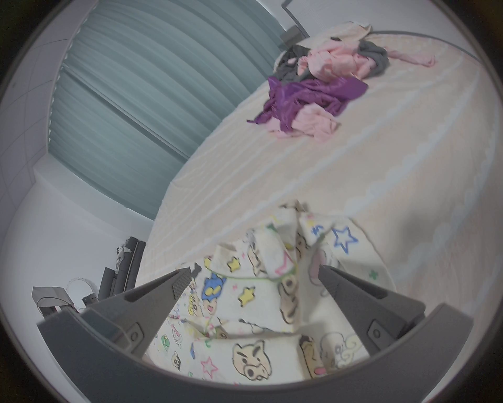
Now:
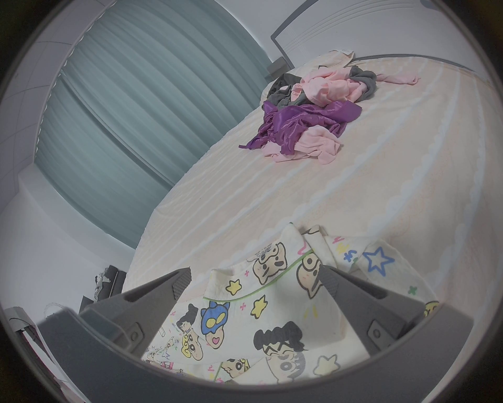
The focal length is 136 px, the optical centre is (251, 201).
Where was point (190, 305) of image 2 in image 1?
[197, 264]
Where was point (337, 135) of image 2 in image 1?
[335, 114]
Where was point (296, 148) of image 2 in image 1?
[293, 126]
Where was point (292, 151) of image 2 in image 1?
[289, 129]
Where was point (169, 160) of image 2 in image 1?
[182, 135]
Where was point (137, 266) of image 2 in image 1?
[156, 235]
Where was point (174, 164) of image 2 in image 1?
[188, 138]
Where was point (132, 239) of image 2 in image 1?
[151, 211]
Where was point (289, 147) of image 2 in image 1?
[286, 124]
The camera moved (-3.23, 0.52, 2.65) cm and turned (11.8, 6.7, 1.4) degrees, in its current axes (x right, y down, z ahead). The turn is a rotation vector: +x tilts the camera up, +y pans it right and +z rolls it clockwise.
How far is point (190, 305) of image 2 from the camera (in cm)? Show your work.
In image 1: (197, 264)
Lens distortion: too large to triangulate
Depth ≈ 17.8 cm
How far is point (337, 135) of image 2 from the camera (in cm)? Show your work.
In image 1: (335, 114)
Lens distortion: too large to triangulate
Depth ≈ 20.6 cm
